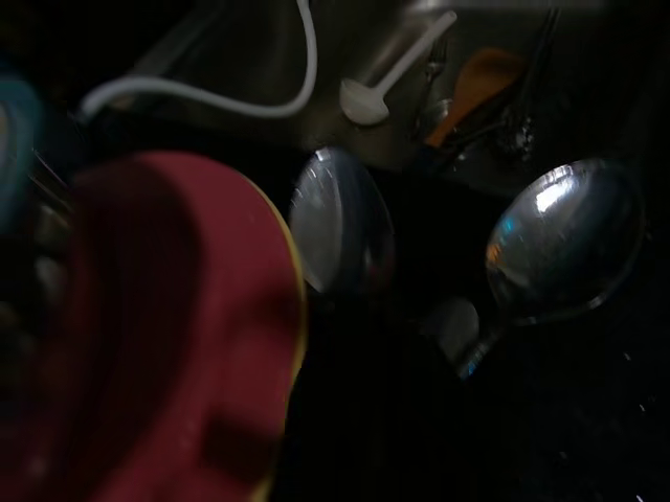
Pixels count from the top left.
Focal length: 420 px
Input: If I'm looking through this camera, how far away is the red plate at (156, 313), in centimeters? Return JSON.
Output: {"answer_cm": 17.7}
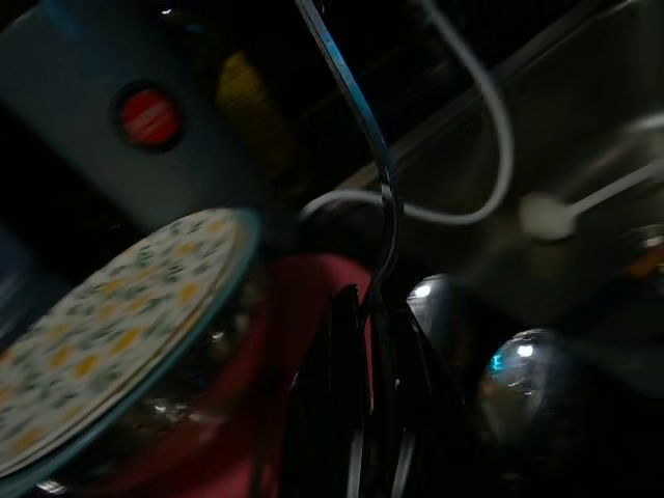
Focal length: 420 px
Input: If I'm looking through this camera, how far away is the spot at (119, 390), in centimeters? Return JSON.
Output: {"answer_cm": 16.3}
